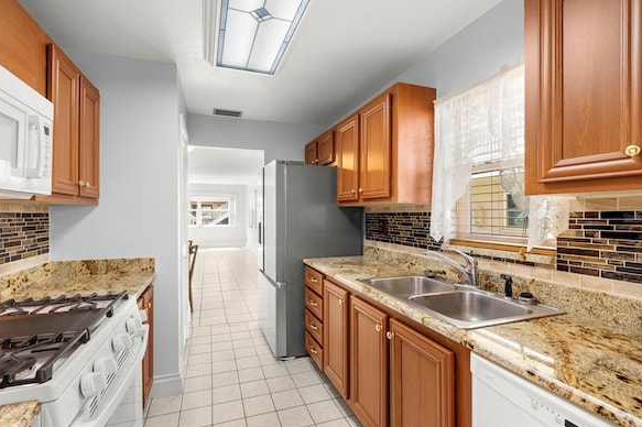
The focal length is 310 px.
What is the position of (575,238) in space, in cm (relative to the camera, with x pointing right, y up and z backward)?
(110, -11, -140)

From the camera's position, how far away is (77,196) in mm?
1852

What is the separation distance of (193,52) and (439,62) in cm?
171

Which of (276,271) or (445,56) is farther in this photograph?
(276,271)

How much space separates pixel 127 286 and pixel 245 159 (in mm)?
4228

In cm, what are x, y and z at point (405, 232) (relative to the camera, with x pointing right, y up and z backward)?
(67, -16, -253)

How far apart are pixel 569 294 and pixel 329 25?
189 centimetres

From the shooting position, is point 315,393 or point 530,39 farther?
point 315,393

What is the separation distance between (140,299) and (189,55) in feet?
5.61

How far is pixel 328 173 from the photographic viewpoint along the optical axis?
2919mm

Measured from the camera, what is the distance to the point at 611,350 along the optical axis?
1017mm

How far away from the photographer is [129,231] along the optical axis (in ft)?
7.45

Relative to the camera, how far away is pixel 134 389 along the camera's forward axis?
1331 millimetres

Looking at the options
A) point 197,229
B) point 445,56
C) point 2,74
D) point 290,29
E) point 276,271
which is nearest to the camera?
point 2,74

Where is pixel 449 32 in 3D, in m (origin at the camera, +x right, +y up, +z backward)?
(0.80, 1.14, -2.01)

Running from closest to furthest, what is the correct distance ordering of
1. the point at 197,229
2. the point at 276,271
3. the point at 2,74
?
the point at 2,74 → the point at 276,271 → the point at 197,229

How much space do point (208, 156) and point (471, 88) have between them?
471 cm

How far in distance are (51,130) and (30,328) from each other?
801mm

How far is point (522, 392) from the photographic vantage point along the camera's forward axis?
0.92 metres

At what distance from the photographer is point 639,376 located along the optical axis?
2.83 feet

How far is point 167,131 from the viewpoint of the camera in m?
2.35

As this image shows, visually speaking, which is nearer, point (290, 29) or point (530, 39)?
point (530, 39)

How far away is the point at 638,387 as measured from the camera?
806 mm
